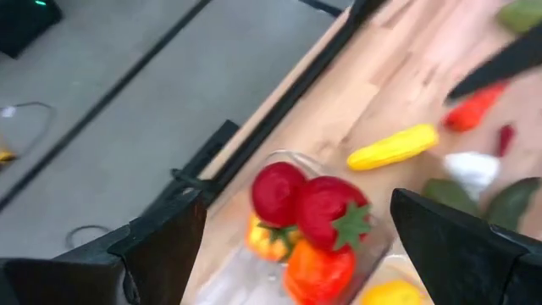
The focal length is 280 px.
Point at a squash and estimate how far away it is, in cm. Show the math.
Location: (392, 146)
Endpoints: (349, 166), (436, 132)
Apparent span = sqrt((436 - 349)^2 + (166 - 132)^2) = 93 px
Actual span ≈ 12.0 cm
Depth = focal length * actual span / apparent span = 280 * 12.0 / 93 = 36.1 cm
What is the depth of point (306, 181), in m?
0.268
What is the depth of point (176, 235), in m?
0.081
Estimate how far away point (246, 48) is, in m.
1.590
